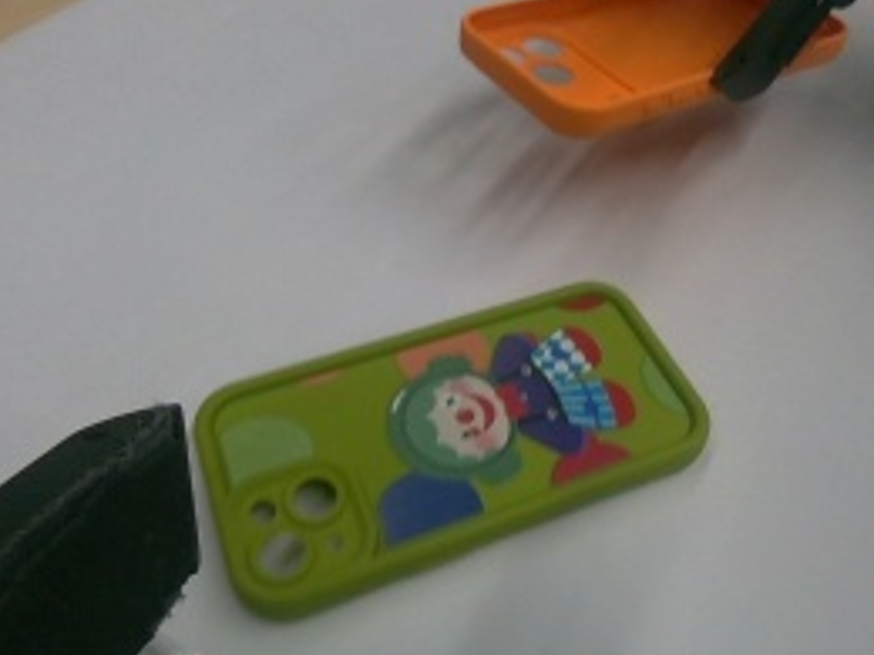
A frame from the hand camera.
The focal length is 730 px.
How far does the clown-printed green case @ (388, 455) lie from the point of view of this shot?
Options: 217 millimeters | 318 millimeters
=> 217 millimeters
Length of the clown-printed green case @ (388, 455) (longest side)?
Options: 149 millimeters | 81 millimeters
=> 149 millimeters
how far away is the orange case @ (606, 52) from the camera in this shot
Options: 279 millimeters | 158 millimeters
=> 279 millimeters
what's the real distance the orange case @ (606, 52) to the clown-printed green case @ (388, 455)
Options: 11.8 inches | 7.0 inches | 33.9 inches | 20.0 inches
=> 7.0 inches
